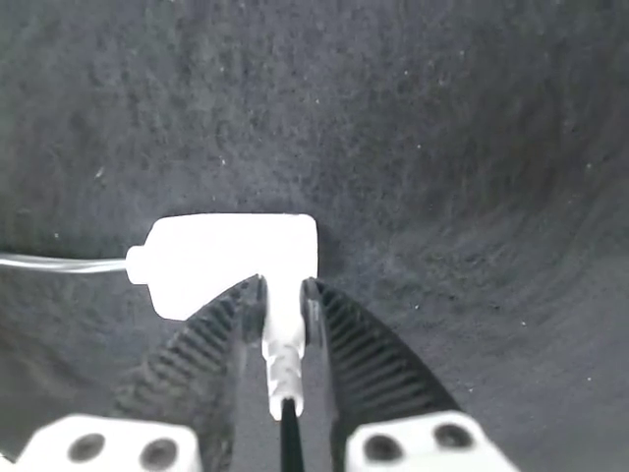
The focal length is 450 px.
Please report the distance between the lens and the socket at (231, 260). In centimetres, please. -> 12.9
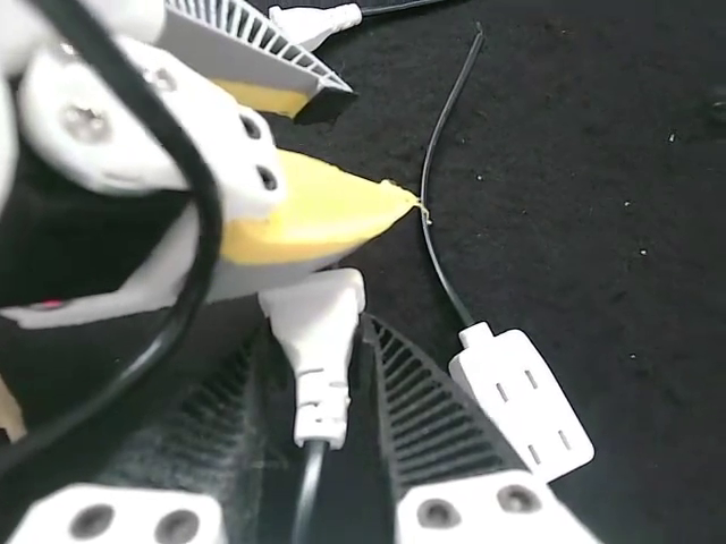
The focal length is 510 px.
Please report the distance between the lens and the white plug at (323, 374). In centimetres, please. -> 11.6
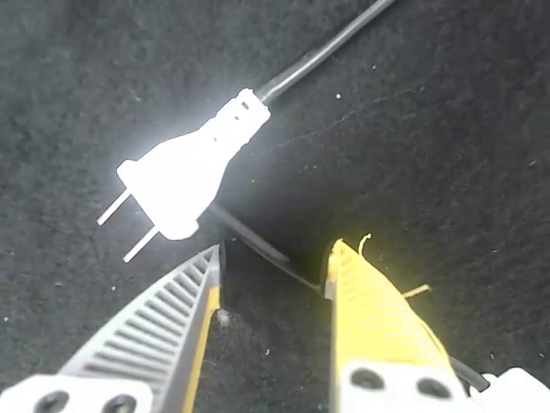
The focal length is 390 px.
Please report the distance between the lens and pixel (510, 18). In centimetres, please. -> 9.9
